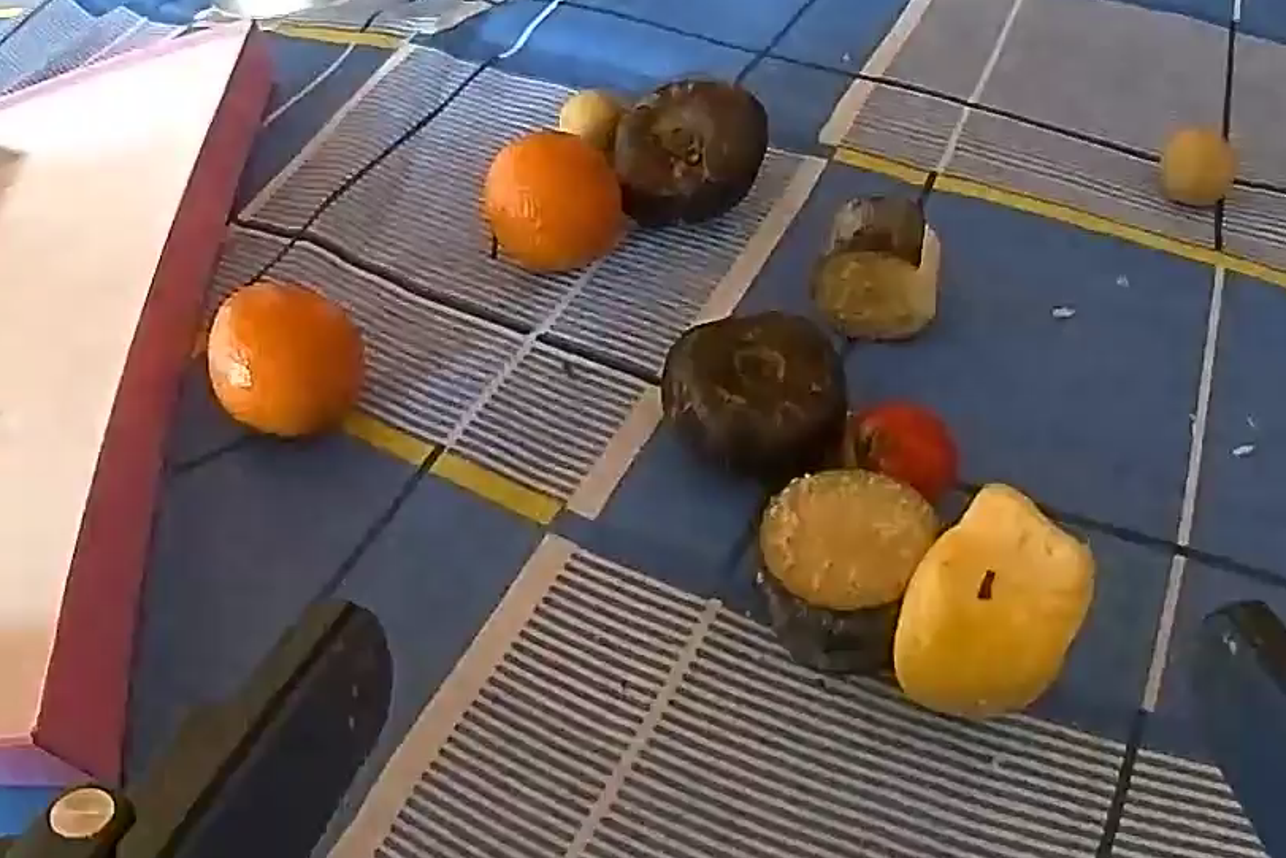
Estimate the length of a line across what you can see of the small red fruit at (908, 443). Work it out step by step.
Real size ~ 2.6 cm
Endpoints: (855, 417), (959, 469)
Size in pixels = sqrt((959 - 855)**2 + (469 - 417)**2) = 116 px
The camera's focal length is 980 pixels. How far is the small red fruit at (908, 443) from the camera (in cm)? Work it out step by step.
Distance = focal length * real size / size in pixels = 980 * 2.6 / 116 = 22.0 cm
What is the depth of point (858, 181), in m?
0.302
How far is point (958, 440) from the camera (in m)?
0.232
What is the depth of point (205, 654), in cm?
18.0
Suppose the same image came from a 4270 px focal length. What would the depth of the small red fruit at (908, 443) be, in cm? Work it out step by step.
Distance = focal length * real size / size in pixels = 4270 * 2.6 / 116 = 95.7 cm
